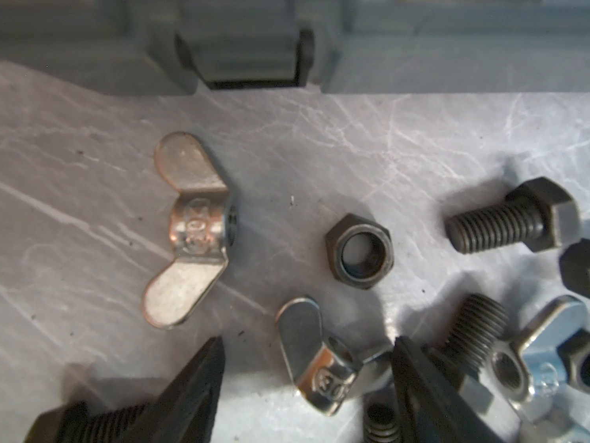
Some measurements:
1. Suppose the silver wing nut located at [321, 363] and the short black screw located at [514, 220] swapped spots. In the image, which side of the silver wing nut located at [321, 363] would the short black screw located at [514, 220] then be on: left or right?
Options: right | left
left
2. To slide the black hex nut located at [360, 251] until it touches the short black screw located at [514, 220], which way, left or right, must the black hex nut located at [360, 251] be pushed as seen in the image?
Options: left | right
right
